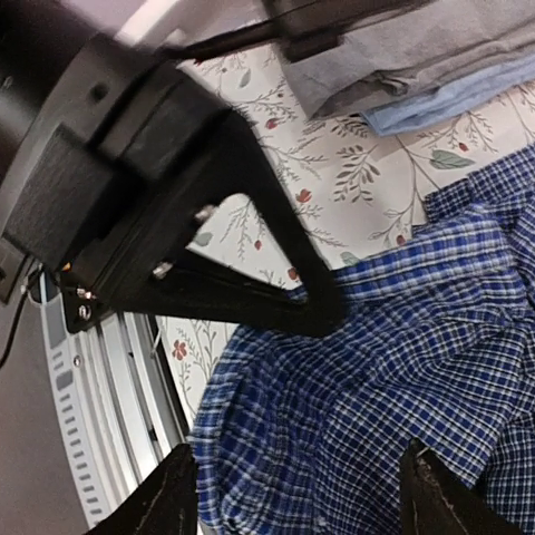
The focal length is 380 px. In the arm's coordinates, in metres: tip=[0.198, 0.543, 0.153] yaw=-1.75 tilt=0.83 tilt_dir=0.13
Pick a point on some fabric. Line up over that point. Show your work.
Fabric: at (465, 94)
Going straight down, the gripper lands at: (348, 432)
Error right in the picture ~ 0.094 m
Error up in the picture ~ 0.208 m
Picture right, in the arm's axes = (cos(yaw), sin(yaw)) = (cos(-1.75), sin(-1.75)) = (-0.178, -0.984)
Picture up, in the arm's axes = (-sin(yaw), cos(yaw)) = (0.984, -0.178)
Move = error right * picture right + error up * picture up = 0.094 * (-0.178, -0.984) + 0.208 * (0.984, -0.178) = (0.188, -0.130) m
Goal = tip + move = (0.198, 0.543) + (0.188, -0.130) = (0.386, 0.413) m
Distance to move = sqrt(0.188**2 + (-0.130)**2) = 0.229 m
Lined up before the move (within 0.02 m)? 0.229 >= 0.02, so no
